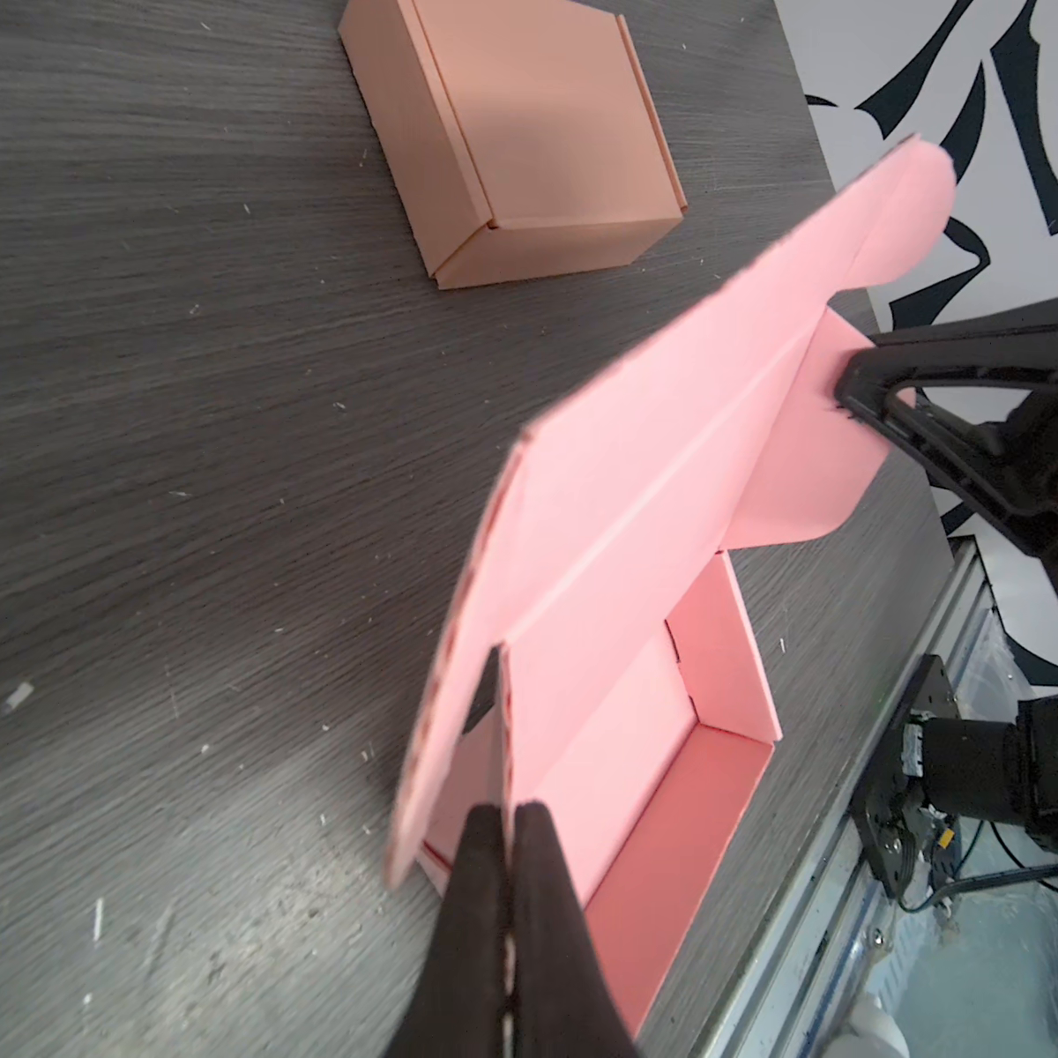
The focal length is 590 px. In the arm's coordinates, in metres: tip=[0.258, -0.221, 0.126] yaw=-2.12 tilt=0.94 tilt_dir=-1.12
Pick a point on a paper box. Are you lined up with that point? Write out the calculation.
Paper box: at (513, 119)
Where the gripper would land if it went straight down: (274, 772)
Gap right in the image ~ 0.056 m
Gap up in the image ~ 0.228 m
Image right, in the arm's axes = (cos(yaw), sin(yaw)) = (cos(-2.12), sin(-2.12)) = (-0.522, -0.853)
Image up, in the arm's axes = (-sin(yaw), cos(yaw)) = (0.853, -0.522)
Move = gap right * image right + gap up * image up = 0.056 * (-0.522, -0.853) + 0.228 * (0.853, -0.522) = (0.165, -0.167) m
Goal = tip + move = (0.258, -0.221) + (0.165, -0.167) = (0.423, -0.388) m
Distance to move = sqrt(0.165**2 + (-0.167)**2) = 0.235 m
Lined up (within 0.02 m)? 0.235 >= 0.02, so no
